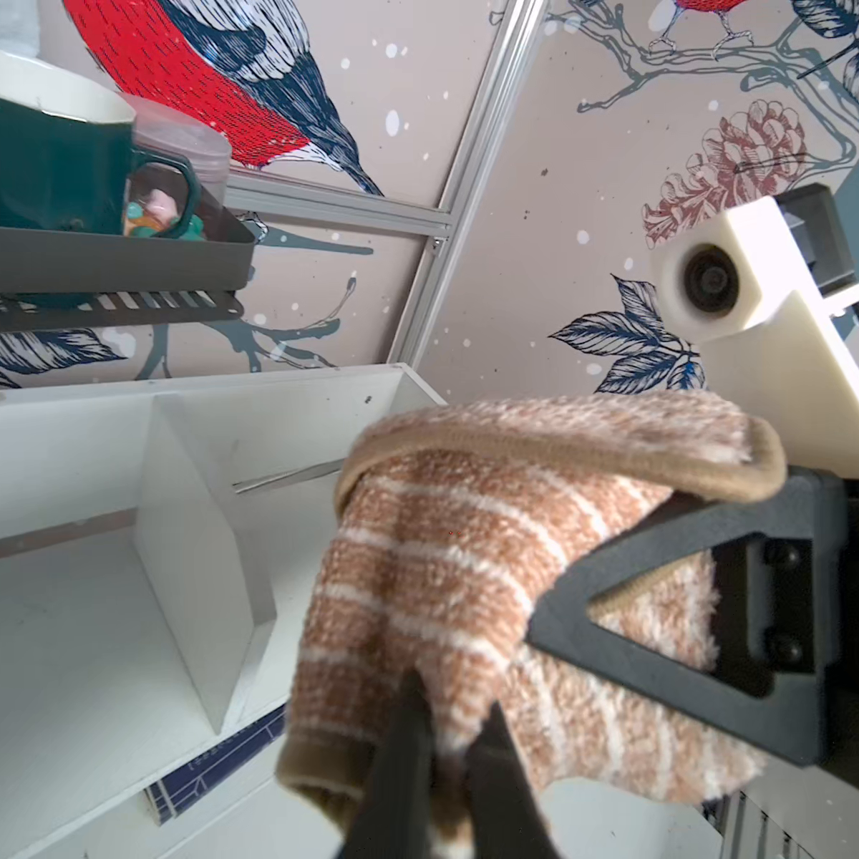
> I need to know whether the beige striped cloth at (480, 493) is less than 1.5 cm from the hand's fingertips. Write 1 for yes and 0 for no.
0
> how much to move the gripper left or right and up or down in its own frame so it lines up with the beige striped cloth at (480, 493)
right 0.6 cm, up 3.3 cm
